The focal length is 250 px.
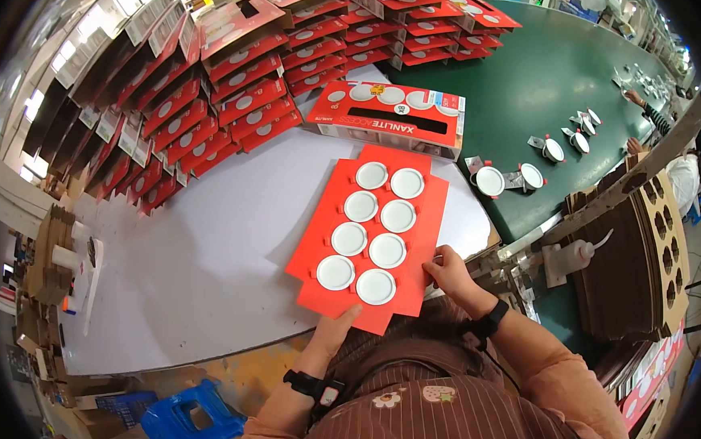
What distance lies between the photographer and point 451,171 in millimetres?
551

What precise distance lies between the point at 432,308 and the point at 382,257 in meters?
0.165

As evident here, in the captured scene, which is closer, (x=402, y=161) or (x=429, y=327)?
(x=429, y=327)

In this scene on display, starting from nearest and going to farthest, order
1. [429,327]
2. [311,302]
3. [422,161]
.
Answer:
1. [311,302]
2. [429,327]
3. [422,161]

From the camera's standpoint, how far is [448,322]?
18.35 inches

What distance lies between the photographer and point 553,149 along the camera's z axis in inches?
20.04

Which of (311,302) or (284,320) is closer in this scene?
(311,302)

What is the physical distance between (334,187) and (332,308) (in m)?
0.270

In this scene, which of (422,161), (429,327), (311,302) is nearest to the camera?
(311,302)

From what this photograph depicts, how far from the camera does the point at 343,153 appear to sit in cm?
61.7

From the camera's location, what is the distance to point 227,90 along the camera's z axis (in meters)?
0.452

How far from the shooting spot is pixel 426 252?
472 mm

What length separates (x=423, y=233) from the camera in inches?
19.11

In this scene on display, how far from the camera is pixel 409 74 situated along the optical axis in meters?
0.713

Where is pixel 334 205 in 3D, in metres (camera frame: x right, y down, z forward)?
(-0.034, -0.030, 0.535)

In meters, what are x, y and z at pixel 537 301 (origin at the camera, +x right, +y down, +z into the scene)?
(0.432, 0.186, 0.428)

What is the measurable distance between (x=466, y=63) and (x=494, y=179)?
0.538 m

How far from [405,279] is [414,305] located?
0.052m

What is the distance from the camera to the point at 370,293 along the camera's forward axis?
0.435 meters

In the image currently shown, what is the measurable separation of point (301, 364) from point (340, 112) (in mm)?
568

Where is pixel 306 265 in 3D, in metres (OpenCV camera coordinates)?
(-0.084, 0.089, 0.467)

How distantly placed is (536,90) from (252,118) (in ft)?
3.469

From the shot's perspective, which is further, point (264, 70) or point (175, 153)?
point (175, 153)
